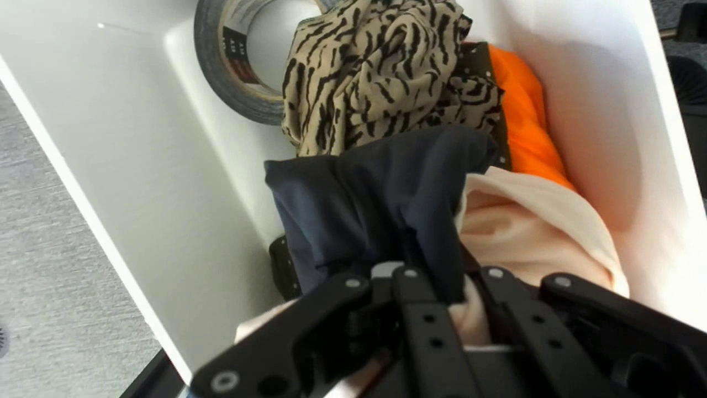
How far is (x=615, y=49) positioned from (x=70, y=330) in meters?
1.56

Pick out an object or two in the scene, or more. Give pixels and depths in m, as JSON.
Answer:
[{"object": "tiger-striped cloth", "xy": [375, 78], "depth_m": 0.286}, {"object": "orange cloth", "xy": [525, 110], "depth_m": 0.314}, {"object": "tape roll", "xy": [221, 71], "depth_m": 0.319}, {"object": "peach cloth", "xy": [529, 238], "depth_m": 0.155}]

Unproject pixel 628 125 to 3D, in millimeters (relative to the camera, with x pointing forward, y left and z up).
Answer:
(226, -151, 42)

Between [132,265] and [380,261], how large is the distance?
16.3 centimetres

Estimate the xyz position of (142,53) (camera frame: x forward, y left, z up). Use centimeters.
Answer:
(33.4, 17.7, 12.2)

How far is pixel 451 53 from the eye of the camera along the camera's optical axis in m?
0.30

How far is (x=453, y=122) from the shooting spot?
31.4cm

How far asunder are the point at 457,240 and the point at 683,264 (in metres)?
0.17

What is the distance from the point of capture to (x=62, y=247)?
3.936 ft

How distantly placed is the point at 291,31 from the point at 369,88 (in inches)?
4.68

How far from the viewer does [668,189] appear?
0.686ft

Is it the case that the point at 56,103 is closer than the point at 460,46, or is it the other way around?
the point at 56,103

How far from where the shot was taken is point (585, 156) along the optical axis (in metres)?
0.29

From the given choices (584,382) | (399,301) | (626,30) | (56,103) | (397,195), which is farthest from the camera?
(56,103)

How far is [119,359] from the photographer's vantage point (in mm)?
1275

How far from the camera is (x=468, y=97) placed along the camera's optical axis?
31.1cm

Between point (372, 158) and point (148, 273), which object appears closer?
point (372, 158)

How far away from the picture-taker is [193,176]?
1.076 feet
